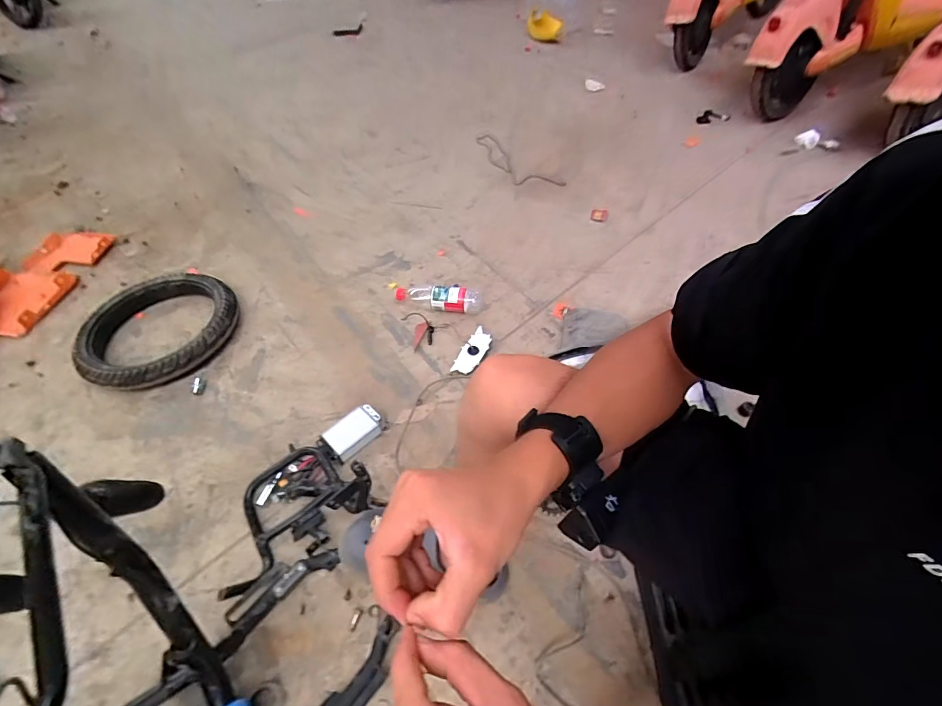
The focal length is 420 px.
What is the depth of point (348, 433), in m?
0.860
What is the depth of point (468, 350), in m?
1.010
